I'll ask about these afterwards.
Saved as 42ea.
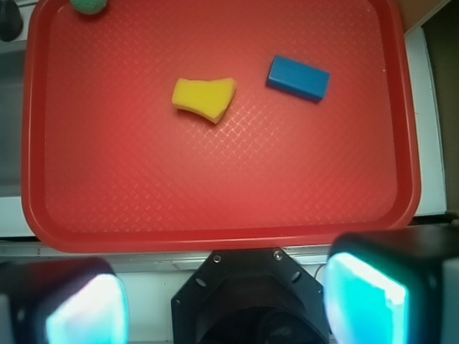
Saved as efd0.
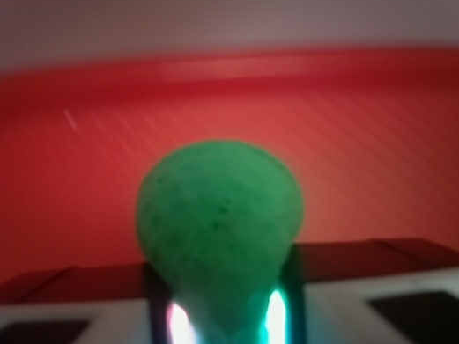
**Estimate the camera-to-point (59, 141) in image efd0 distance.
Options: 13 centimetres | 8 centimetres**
13 centimetres

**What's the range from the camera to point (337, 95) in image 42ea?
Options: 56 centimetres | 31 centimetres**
31 centimetres

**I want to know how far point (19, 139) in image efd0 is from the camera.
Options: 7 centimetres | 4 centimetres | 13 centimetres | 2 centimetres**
13 centimetres

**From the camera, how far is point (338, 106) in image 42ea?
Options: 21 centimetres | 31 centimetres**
31 centimetres

